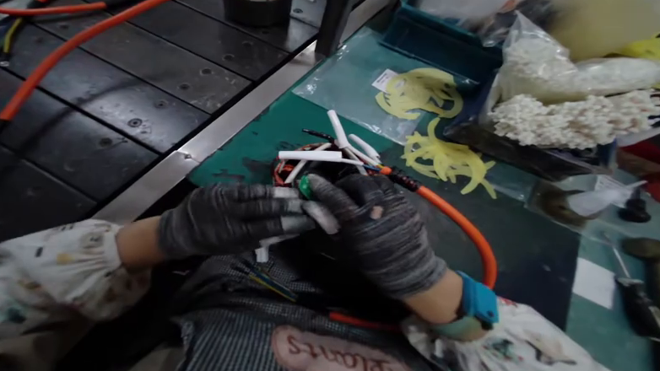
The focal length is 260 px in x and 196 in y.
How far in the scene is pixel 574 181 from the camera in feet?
1.519

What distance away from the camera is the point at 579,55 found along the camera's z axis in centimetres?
35.7

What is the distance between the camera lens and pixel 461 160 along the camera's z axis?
0.420m

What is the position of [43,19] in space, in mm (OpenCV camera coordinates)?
(-460, -352, 321)

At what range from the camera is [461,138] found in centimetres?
41.7

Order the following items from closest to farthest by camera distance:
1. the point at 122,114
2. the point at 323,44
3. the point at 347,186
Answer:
the point at 347,186, the point at 122,114, the point at 323,44

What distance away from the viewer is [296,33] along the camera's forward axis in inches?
19.70

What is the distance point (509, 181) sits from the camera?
0.436m

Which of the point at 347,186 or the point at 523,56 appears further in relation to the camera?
the point at 523,56

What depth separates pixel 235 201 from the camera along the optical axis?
220 mm

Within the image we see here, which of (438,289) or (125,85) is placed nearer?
(438,289)

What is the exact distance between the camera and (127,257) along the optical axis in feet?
0.762

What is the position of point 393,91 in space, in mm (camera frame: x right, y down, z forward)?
(104, -207, 428)

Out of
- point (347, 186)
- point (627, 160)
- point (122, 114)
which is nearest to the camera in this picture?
point (347, 186)

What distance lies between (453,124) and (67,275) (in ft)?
1.691

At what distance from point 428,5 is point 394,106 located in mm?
200

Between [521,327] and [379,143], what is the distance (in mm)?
282

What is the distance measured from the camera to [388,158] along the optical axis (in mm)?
397

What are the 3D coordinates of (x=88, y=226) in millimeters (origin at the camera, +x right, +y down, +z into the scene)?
(-236, 53, 240)

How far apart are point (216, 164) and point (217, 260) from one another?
21.4 cm

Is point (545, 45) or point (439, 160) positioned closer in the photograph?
point (545, 45)

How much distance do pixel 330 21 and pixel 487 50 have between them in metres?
0.250

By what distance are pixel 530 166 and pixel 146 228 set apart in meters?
0.521
